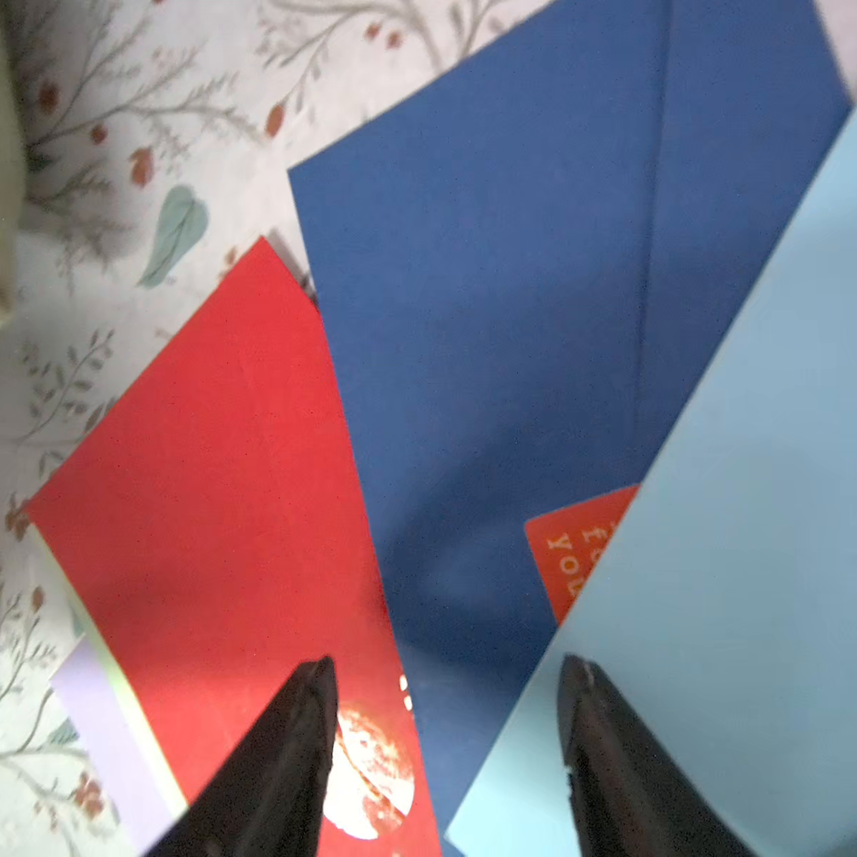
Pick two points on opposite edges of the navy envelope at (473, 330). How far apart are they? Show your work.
True size ≈ 9.4 cm
Endpoints: (304, 235), (665, 439)
Size in the image = sqrt((665 - 304)^2 + (439 - 235)^2) = 415 px
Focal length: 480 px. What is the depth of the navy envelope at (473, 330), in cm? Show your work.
Distance = focal length * true size / size in the image = 480 * 9.4 / 415 = 10.9 cm
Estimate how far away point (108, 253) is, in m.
0.155
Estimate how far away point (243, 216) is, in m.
0.132
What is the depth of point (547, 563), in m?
0.101
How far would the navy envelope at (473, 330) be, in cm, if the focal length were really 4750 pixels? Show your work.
Distance = focal length * true size / size in the image = 4750 * 9.4 / 415 = 107.6 cm
